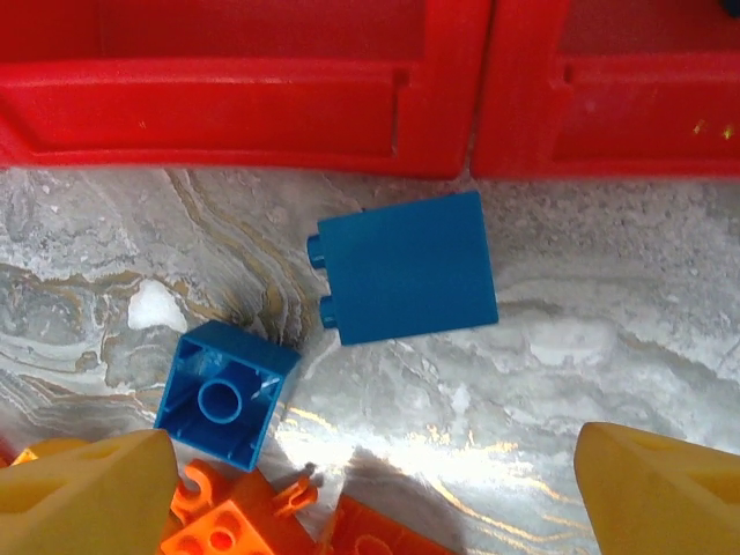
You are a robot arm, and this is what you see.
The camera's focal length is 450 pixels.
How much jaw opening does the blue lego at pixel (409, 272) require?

1.5 in or so.

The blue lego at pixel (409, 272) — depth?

The blue lego at pixel (409, 272) sits about 4.1 in away.

